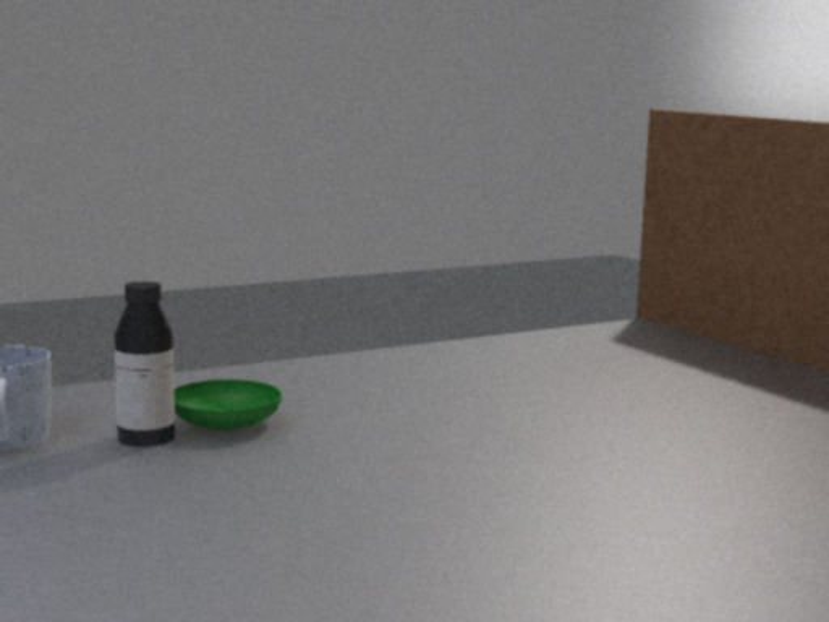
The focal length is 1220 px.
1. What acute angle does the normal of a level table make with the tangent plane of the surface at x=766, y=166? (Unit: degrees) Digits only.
0
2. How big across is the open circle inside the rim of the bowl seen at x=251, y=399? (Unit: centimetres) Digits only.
9.9
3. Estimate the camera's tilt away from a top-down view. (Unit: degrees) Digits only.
78
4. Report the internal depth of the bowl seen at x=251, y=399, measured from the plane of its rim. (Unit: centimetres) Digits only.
2.5
